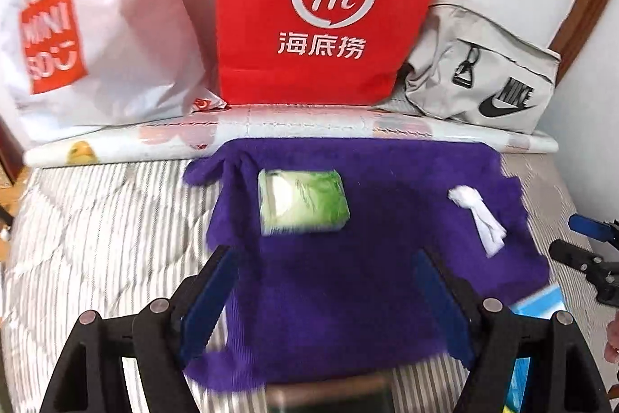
With the green tissue pack as the reference, is the grey Nike bag at 480,80 down or up on screen?
A: down
B: up
B
Is the green tissue pack broader than 0.06 metres?
A: Yes
B: No
A
To bring the green tissue pack to the grey Nike bag at 480,80, is the motion to the right or to the left in the image?
A: right
B: left
A
